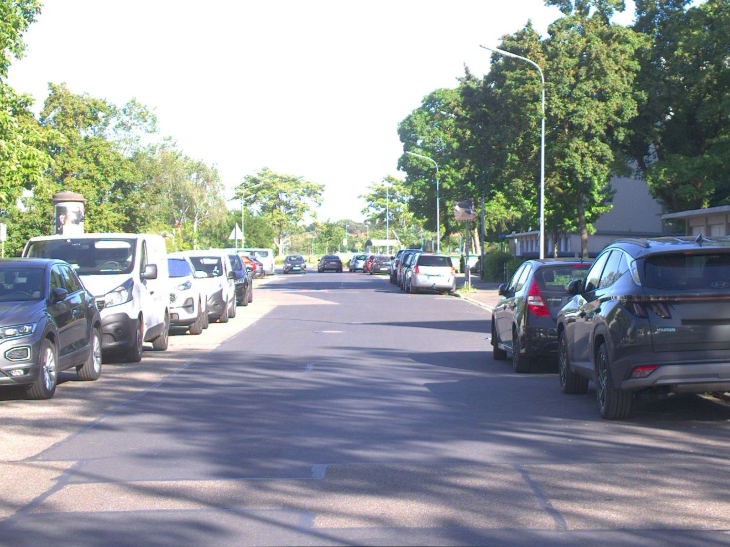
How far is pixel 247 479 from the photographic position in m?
10.9

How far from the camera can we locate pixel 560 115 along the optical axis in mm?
61150

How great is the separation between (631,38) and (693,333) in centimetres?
4536

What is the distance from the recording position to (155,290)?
23.1 m

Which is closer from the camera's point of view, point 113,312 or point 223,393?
point 223,393

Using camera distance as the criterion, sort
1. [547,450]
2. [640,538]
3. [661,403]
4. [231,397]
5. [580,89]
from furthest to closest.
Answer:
[580,89]
[231,397]
[661,403]
[547,450]
[640,538]

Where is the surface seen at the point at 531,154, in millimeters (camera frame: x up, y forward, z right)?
(4560, 60392, 6447)

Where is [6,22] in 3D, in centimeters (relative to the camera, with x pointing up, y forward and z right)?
(453, 2836, -652)

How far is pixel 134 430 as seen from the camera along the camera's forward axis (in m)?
14.0

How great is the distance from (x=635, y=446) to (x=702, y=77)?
46.6 meters

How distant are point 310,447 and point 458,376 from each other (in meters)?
7.72

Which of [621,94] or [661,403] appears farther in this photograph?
[621,94]

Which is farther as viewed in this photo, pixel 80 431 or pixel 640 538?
pixel 80 431

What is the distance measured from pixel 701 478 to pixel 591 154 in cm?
4781

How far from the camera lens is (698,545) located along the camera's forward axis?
8478mm

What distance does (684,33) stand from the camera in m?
59.7

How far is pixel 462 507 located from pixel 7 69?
21767 millimetres

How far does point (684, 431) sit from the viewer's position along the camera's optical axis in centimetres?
1383

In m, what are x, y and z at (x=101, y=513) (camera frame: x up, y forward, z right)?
(-1.46, 9.59, -1.61)

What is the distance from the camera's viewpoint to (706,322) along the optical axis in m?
13.2

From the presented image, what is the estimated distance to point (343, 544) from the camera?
842 centimetres

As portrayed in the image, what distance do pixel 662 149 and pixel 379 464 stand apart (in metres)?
55.2

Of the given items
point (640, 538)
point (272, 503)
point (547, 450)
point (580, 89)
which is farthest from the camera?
point (580, 89)
